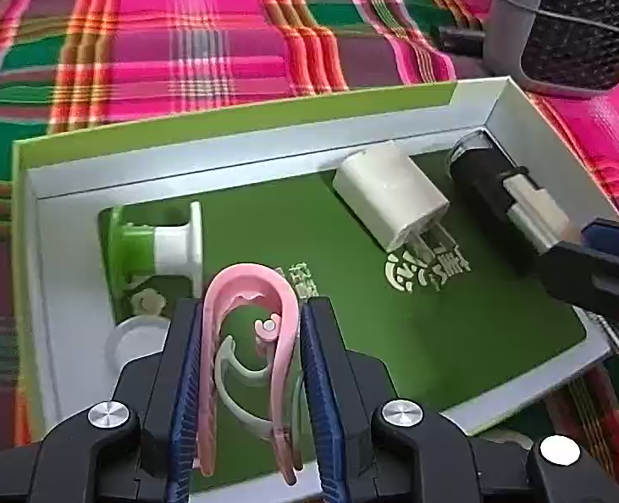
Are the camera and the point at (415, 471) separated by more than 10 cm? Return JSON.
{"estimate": false}
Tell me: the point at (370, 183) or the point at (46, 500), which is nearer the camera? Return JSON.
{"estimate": "point at (46, 500)"}
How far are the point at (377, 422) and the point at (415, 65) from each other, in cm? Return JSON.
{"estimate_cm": 26.2}
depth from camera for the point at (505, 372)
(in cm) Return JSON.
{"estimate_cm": 19.4}
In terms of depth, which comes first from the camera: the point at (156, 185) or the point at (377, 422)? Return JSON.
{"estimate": "point at (377, 422)"}
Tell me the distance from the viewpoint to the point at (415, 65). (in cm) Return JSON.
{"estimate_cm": 29.7}
